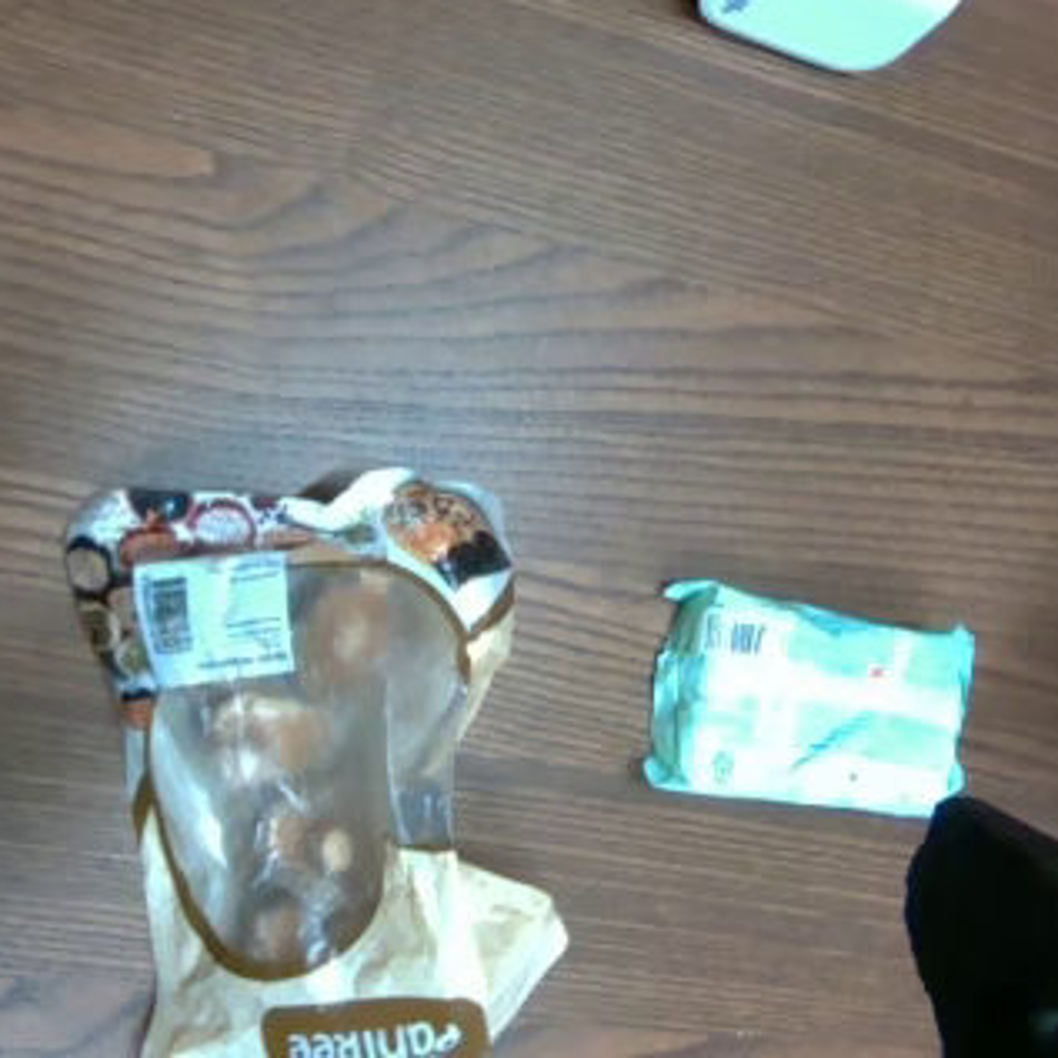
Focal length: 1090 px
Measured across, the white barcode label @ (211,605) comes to 5 cm.
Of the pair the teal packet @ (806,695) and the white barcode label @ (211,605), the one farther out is the teal packet.
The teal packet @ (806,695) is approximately 7 cm in width.
